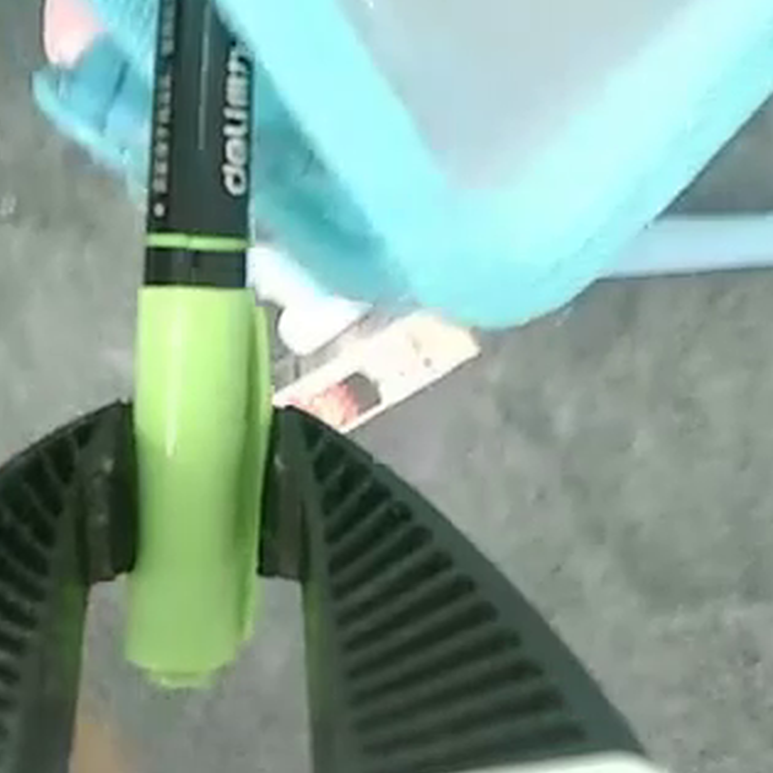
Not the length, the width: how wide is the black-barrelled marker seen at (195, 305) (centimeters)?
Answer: 1.6
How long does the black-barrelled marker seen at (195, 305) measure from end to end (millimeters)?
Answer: 83
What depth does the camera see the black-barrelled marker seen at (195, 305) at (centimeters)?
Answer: 12.9
